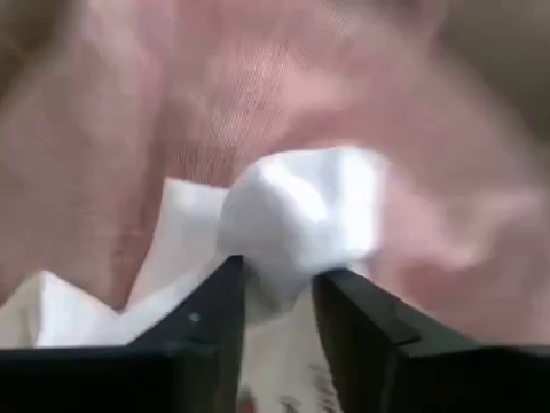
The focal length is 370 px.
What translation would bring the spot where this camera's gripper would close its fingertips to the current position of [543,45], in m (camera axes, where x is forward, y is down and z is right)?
(0.083, -0.099, 0.130)

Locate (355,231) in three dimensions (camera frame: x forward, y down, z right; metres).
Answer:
(0.092, 0.006, 0.020)

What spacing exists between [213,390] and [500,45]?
0.227 m

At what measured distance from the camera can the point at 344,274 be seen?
0.092 m

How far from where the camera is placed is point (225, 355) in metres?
0.065

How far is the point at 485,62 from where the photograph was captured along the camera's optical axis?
0.216 m

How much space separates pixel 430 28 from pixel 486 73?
0.147 ft

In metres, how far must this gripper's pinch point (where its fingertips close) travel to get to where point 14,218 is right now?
0.095

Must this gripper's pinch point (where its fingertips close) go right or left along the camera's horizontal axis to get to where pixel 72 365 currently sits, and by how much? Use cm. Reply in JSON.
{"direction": "left", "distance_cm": 2.2}

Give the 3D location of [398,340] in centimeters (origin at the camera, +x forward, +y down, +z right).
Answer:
(6.3, 2.2, 2.0)

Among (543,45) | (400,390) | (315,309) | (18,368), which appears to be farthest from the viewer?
(543,45)

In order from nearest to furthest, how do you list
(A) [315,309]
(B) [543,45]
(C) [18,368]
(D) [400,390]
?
(C) [18,368]
(D) [400,390]
(A) [315,309]
(B) [543,45]

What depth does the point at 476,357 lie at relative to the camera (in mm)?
44

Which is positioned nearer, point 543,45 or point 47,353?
point 47,353

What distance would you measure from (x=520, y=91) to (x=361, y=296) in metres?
0.206

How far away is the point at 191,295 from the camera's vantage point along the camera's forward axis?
0.075 meters

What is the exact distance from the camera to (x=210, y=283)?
82 millimetres

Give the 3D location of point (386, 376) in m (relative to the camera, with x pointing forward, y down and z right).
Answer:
(0.064, 0.029, 0.019)

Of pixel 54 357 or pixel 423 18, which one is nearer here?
pixel 54 357

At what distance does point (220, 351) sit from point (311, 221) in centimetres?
3.9

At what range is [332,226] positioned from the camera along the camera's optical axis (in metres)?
0.091

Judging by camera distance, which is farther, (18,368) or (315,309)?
(315,309)

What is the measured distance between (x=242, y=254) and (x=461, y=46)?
0.618 feet

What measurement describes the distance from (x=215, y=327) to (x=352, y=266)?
43 mm

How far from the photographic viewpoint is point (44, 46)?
16.6cm

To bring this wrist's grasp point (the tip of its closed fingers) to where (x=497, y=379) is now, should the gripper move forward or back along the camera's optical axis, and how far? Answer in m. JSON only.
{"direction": "back", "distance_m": 0.069}

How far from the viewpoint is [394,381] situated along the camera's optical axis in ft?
0.201
